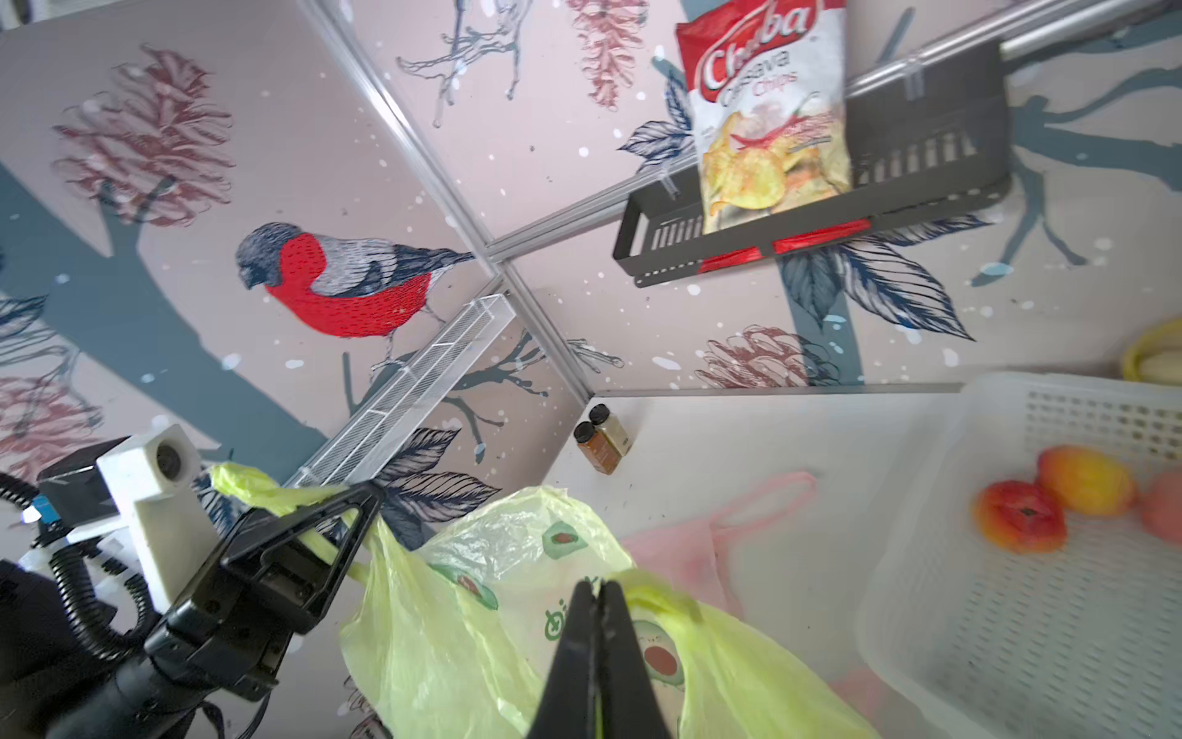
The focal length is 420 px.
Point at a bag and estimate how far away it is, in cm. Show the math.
Position in the image: (761, 50)
Opposite edges: (692, 120), (843, 100)
Apparent size = sqrt((843 - 692)^2 + (120 - 100)^2) = 152 px
Actual size: about 16.2 cm
Distance from the camera = focal length * actual size / apparent size = 420 * 16.2 / 152 = 44.8 cm
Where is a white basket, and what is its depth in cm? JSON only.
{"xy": [1036, 645], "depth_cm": 38.2}
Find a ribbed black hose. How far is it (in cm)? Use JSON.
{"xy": [104, 642], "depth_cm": 22.7}
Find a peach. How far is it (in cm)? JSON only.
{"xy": [1069, 478], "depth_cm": 40.7}
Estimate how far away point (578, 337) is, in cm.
100.2
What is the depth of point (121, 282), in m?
0.527
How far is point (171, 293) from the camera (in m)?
0.559
